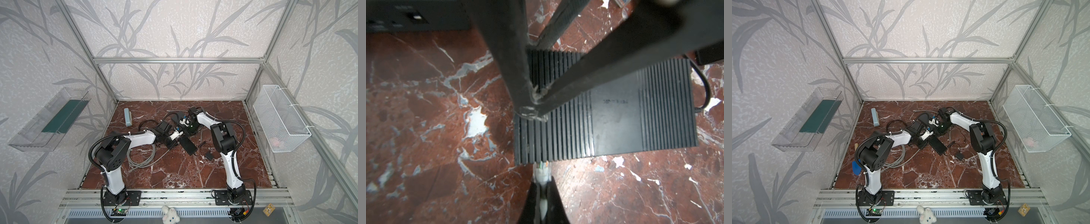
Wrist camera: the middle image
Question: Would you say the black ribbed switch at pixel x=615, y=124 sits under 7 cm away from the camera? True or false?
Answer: false

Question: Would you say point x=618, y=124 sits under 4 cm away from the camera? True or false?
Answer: false

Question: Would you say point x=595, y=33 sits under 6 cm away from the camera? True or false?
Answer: false

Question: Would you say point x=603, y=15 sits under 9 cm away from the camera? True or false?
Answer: false

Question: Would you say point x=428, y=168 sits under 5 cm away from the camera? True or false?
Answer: false

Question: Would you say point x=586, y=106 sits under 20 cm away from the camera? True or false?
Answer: true

